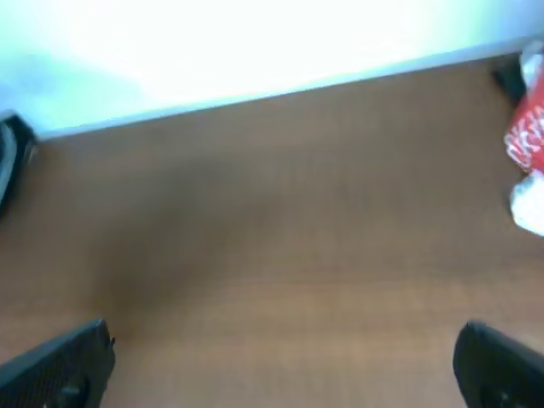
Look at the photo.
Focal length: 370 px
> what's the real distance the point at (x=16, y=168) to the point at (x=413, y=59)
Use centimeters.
Roughly 83.2 centimeters
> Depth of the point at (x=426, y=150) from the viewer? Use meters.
Roughly 0.570 meters
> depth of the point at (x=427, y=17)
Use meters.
Roughly 0.613 meters
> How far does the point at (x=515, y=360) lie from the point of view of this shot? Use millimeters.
Roughly 70 millimeters
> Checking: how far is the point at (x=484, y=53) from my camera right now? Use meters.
Roughly 0.657 meters
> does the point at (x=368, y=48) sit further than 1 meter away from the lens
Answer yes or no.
No
